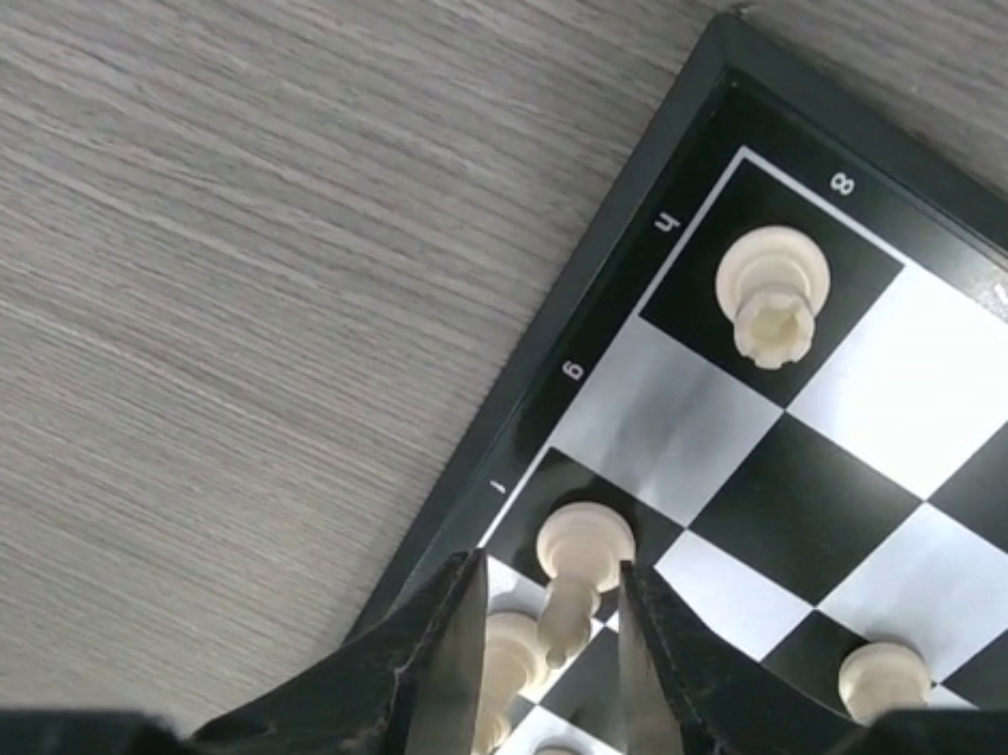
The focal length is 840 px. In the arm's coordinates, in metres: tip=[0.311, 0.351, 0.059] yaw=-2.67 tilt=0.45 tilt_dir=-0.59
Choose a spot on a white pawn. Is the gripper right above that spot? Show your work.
White pawn: pixel (587, 542)
Going straight down, the gripper lands at: (566, 536)
Error right in the picture ≈ 0.004 m
Error up in the picture ≈ -0.002 m
Picture right, in the arm's axes = (cos(yaw), sin(yaw)) = (cos(-2.67), sin(-2.67)) = (-0.891, -0.454)
Picture up, in the arm's axes = (-sin(yaw), cos(yaw)) = (0.454, -0.891)
Move = error right * picture right + error up * picture up = 0.004 * (-0.891, -0.454) + (-0.002) * (0.454, -0.891) = (-0.004, 0.000) m
New position = tip + move = (0.311, 0.351) + (-0.004, 0.000) = (0.307, 0.351) m
Distance to move = sqrt((-0.004)^2 + 0.000^2) = 0.004 m
Lined up (within 0.02 m)? 0.004 < 0.02, so yes
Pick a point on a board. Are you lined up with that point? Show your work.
Board: pixel (991, 480)
Going straight down, the gripper lands at: (566, 536)
Error right in the picture ≈ 0.076 m
Error up in the picture ≈ 0.016 m
Picture right, in the arm's axes = (cos(yaw), sin(yaw)) = (cos(-2.67), sin(-2.67)) = (-0.891, -0.454)
Picture up, in the arm's axes = (-sin(yaw), cos(yaw)) = (0.454, -0.891)
Move = error right * picture right + error up * picture up = 0.076 * (-0.891, -0.454) + 0.016 * (0.454, -0.891) = (-0.060, -0.049) m
New position = tip + move = (0.311, 0.351) + (-0.060, -0.049) = (0.251, 0.302) m
Distance to move = sqrt((-0.060)^2 + (-0.049)^2) = 0.077 m
Lined up (within 0.02 m)? 0.077 >= 0.02, so no
